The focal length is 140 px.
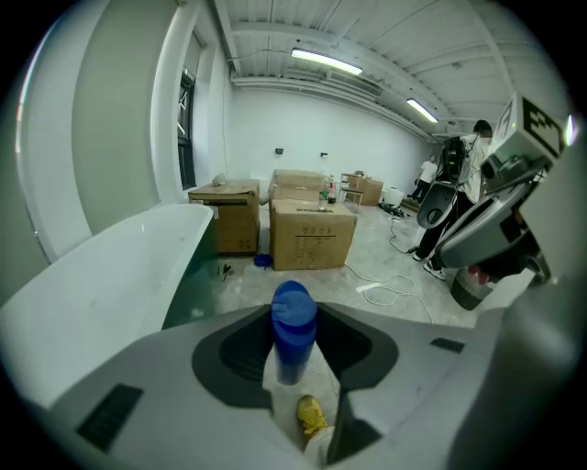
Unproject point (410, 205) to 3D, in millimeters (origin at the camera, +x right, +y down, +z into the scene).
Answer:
(3935, -1050, 3793)

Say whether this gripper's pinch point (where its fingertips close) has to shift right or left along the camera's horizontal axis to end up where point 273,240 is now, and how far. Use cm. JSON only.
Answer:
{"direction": "left", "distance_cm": 13.8}

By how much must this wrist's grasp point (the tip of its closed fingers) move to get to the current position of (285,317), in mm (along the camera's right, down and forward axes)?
(-13, 0, -26)

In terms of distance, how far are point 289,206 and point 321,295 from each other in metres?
0.628

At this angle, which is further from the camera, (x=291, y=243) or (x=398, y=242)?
(x=398, y=242)

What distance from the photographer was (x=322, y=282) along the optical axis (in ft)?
3.107

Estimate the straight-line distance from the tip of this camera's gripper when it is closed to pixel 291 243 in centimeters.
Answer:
79.0

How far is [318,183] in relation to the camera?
1197mm

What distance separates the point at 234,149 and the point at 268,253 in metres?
2.813

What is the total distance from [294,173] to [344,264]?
937 mm

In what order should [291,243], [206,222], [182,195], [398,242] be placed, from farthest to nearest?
[398,242] → [182,195] → [291,243] → [206,222]

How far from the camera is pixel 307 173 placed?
123.3cm

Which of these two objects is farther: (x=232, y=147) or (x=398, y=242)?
(x=232, y=147)

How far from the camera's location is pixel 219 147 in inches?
74.09

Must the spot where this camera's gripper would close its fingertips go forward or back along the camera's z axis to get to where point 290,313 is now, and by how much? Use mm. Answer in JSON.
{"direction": "back", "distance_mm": 24}

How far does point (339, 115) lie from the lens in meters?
2.682

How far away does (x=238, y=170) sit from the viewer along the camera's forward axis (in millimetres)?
2926

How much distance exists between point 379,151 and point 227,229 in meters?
4.465

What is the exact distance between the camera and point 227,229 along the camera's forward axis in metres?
0.939

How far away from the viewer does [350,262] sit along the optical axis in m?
1.172

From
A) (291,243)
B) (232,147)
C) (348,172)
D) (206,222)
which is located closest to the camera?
(206,222)

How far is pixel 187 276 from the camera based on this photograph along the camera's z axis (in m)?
0.217

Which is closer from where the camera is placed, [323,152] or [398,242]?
[398,242]

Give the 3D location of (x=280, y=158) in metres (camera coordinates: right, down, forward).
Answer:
(-0.316, -1.851, 3.021)

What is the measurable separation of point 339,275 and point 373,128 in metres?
4.202

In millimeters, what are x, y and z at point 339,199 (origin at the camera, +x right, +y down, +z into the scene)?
(1018, -806, 2903)

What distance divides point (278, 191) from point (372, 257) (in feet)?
3.574
